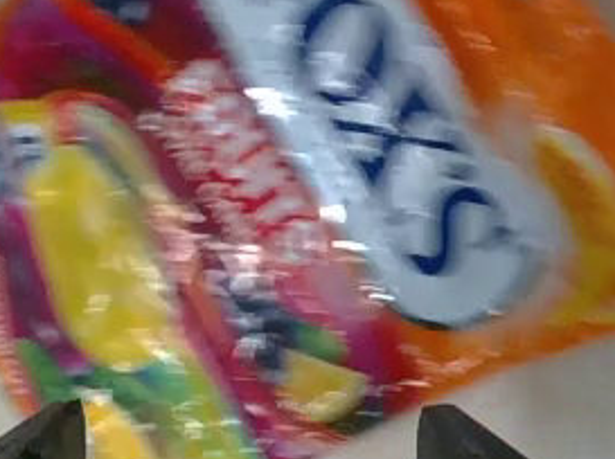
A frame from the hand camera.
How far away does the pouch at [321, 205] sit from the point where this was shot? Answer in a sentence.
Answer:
From the viewpoint of this photo, the pouch at [321, 205] is 17.4cm away.
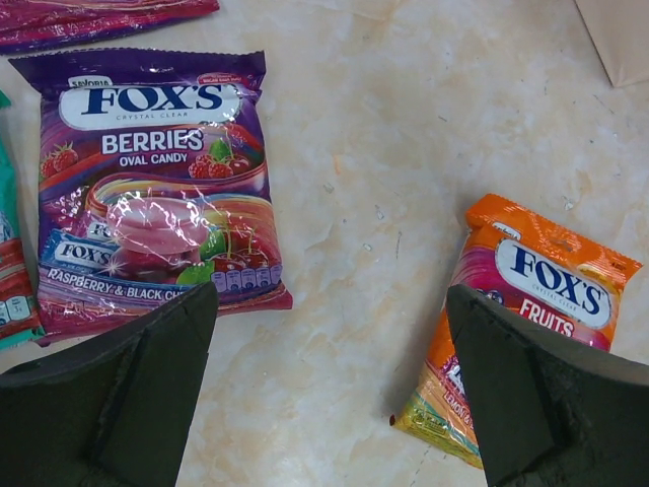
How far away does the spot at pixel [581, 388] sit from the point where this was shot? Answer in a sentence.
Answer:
From the viewpoint of this photo, the spot at pixel [581, 388] is 6.9cm away.
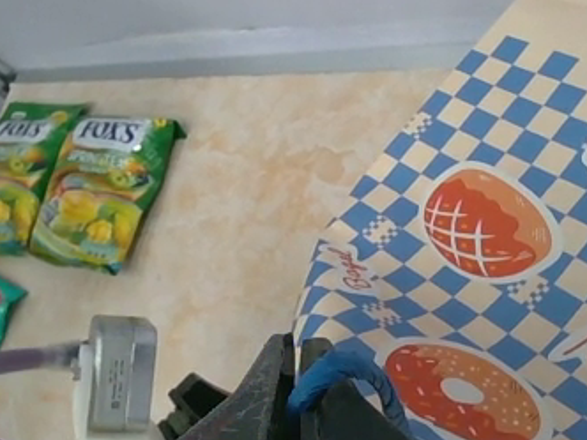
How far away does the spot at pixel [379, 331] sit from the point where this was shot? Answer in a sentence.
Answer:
From the viewpoint of this photo, the spot at pixel [379, 331] is 18.0cm away.
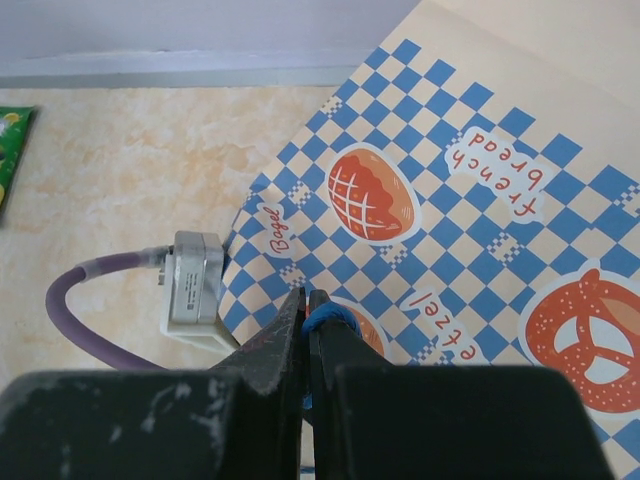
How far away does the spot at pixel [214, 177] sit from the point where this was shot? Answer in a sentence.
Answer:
From the viewpoint of this photo, the spot at pixel [214, 177] is 40.3cm away.
